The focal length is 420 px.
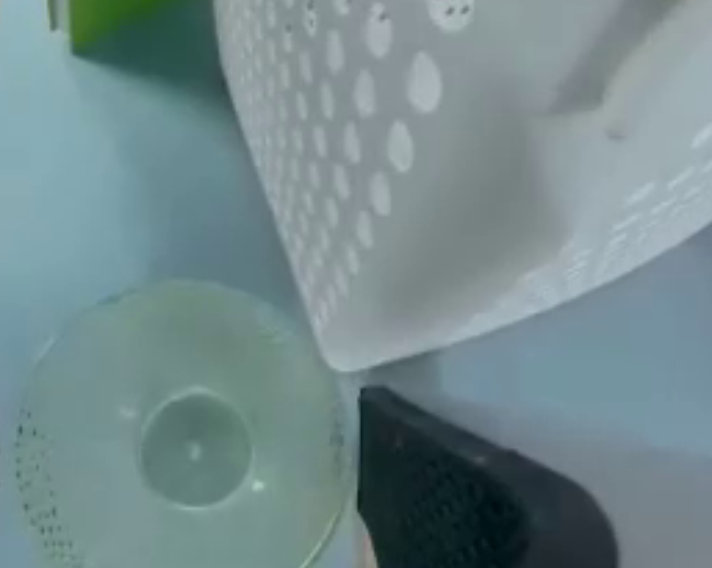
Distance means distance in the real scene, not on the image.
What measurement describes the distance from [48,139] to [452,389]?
0.289 m

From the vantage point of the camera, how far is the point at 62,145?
21.3cm

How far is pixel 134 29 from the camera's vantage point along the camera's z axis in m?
0.265

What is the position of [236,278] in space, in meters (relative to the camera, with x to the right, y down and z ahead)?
(-0.061, -0.002, 0.219)

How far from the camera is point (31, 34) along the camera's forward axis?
0.786ft

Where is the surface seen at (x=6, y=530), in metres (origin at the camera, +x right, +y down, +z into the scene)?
(-0.141, 0.126, 0.141)

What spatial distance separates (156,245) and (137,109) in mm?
107

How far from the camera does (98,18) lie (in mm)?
231

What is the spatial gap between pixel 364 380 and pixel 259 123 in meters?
0.145

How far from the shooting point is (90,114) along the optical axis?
0.226 metres

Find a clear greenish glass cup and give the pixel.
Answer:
(181, 447)

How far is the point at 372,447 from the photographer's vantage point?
0.090 m

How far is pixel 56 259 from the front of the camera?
190 millimetres

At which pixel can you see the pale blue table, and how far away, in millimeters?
[106,164], 217 millimeters

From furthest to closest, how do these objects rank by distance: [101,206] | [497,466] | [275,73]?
[101,206]
[275,73]
[497,466]

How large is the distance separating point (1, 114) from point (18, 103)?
16 millimetres

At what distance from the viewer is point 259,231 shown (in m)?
0.232

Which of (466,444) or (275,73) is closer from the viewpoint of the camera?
(466,444)

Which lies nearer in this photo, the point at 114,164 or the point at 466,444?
the point at 466,444
